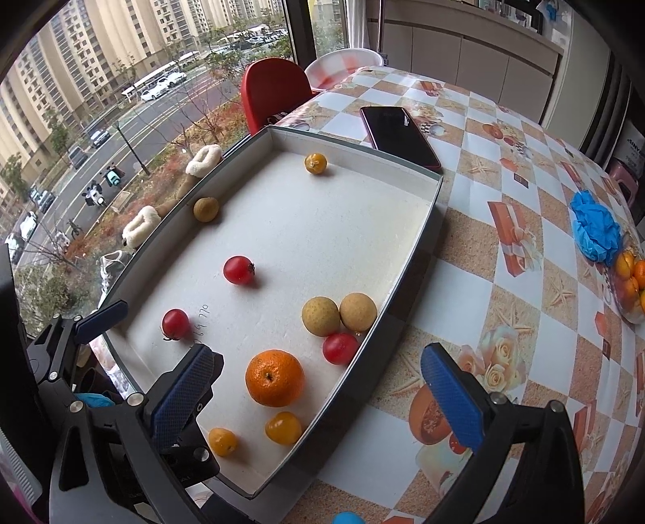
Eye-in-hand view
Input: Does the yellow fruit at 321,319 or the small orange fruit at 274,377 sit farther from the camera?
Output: the yellow fruit
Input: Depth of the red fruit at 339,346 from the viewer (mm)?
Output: about 151 millimeters
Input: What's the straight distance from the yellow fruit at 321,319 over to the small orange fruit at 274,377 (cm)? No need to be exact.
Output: about 5 centimeters
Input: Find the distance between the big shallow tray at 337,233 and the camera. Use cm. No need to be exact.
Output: about 21 centimeters
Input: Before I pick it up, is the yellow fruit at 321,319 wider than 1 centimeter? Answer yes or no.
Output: yes
